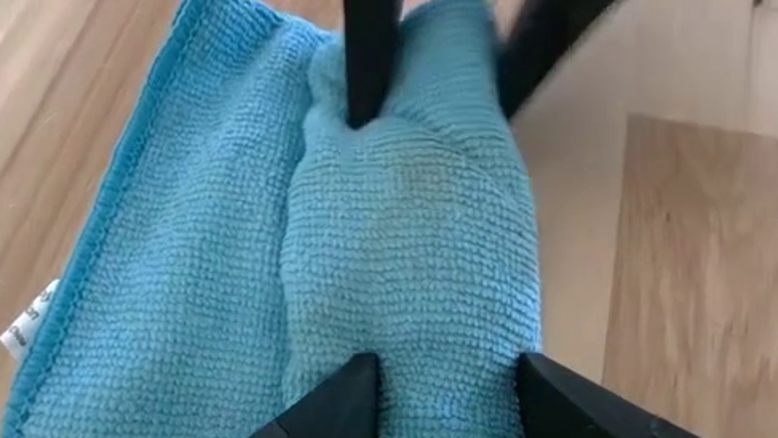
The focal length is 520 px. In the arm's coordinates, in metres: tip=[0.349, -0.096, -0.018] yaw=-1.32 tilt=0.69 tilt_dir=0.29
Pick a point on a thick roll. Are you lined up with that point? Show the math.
Thick roll: pixel (416, 235)
Going straight down, the gripper lands at: (443, 379)
Error right in the picture ~ -0.006 m
Error up in the picture ~ 0.030 m
Picture right, in the arm's axes = (cos(yaw), sin(yaw)) = (cos(-1.32), sin(-1.32)) = (0.248, -0.969)
Picture up, in the arm's axes = (-sin(yaw), cos(yaw)) = (0.969, 0.248)
Move = error right * picture right + error up * picture up = -0.006 * (0.248, -0.969) + 0.030 * (0.969, 0.248) = (0.028, 0.013) m
Goal = tip + move = (0.349, -0.096) + (0.028, 0.013) = (0.377, -0.083) m
Length of the move = sqrt(0.028**2 + 0.013**2) = 0.031 m
Lined up (within 0.02 m)? 0.031 >= 0.02, so no
